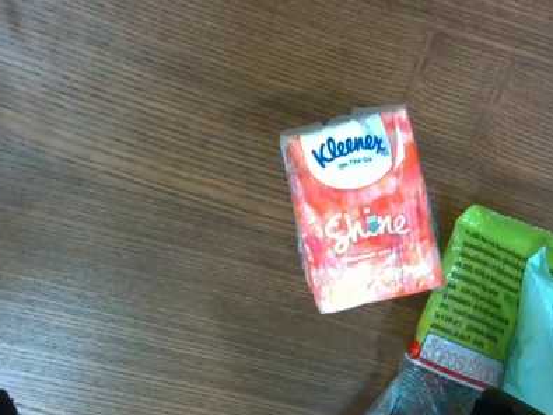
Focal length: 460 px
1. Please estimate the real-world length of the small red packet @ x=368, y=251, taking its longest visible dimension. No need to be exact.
Taking its longest dimension, the small red packet @ x=368, y=251 measures about 7 centimeters.
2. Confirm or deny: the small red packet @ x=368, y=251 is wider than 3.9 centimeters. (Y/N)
Y
